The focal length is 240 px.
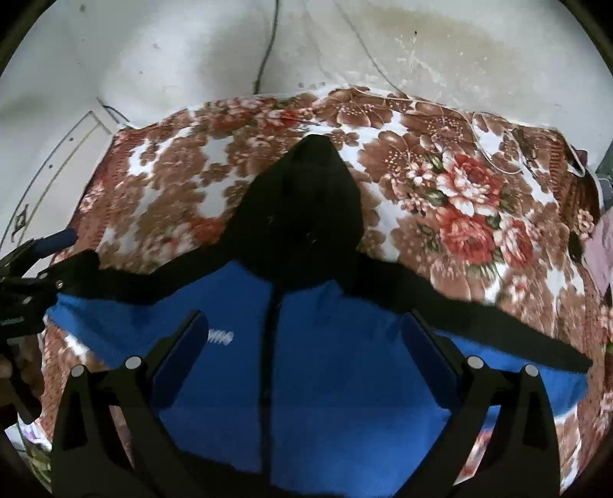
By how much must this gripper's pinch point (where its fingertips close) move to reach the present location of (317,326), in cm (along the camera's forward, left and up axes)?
(20.0, -1.5, -7.7)

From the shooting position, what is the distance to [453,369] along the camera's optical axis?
2.52 inches

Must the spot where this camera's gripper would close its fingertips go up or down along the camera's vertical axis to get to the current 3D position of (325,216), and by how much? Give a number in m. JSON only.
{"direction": "up", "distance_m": 0.091}

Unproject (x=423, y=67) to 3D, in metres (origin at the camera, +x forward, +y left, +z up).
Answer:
(0.421, -0.304, 0.472)

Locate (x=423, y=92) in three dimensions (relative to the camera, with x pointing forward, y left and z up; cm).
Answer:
(48.3, -32.3, 43.1)

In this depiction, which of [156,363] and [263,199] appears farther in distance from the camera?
[263,199]

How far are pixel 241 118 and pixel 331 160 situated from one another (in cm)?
32.5

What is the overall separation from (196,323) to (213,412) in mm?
298

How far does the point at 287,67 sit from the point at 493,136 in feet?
1.97

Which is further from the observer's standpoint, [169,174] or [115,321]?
[169,174]

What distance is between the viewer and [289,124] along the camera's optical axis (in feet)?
1.84

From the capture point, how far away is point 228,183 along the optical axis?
0.51m

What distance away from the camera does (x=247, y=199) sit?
0.44 m

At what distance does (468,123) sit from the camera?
440 millimetres

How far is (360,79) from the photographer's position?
1.668 ft

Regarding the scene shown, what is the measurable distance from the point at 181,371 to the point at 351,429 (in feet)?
0.94

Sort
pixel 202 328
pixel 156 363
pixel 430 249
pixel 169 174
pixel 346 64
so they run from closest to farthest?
pixel 156 363 → pixel 202 328 → pixel 430 249 → pixel 346 64 → pixel 169 174

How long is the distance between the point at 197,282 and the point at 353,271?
26.4 cm

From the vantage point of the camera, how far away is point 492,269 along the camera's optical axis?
13.76 inches

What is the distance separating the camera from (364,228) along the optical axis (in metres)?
0.42

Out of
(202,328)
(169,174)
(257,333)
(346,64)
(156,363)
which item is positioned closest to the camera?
(156,363)

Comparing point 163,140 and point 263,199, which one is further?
point 163,140

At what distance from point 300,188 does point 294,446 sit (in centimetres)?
42.6

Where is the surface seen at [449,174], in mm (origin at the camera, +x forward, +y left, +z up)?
(449, -326, 170)

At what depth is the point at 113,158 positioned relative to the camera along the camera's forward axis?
2.026ft

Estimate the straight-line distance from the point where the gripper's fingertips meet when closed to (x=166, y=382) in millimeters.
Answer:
84

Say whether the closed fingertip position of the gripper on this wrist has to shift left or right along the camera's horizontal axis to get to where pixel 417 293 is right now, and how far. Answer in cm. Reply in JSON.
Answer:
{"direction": "right", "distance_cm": 16.5}
